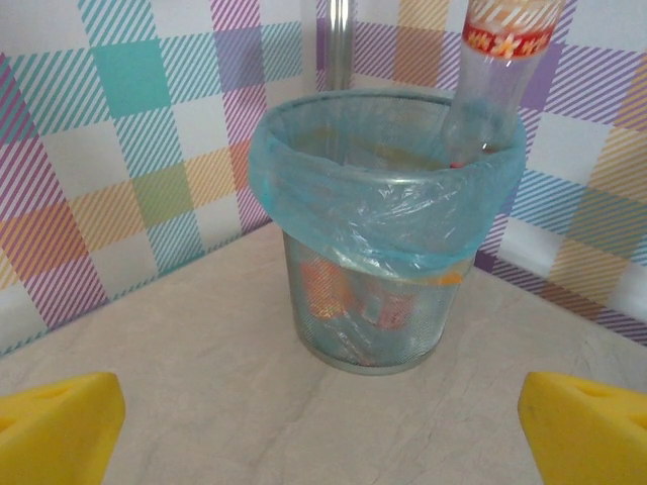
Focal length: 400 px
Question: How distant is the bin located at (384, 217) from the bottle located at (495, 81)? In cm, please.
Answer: It's about 13.1 cm.

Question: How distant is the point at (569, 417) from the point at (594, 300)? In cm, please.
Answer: It's about 67.1 cm.

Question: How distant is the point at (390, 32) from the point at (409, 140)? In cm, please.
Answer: It's about 27.5 cm.

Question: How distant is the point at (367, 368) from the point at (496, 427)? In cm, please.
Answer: It's about 15.5 cm.

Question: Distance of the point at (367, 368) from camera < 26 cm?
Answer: No

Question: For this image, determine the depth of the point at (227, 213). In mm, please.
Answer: About 735 mm.

